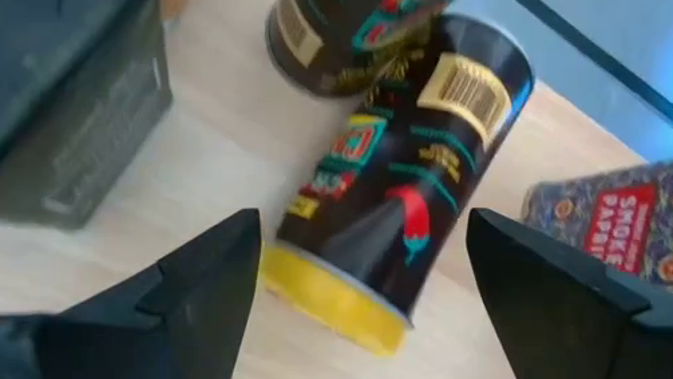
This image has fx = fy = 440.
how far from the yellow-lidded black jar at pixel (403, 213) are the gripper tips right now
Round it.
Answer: That's about 0.02 m.
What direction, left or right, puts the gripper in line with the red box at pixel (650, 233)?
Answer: My answer: right.
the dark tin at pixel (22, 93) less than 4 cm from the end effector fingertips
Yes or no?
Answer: No.
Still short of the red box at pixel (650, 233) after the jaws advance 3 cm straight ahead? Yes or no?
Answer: No.
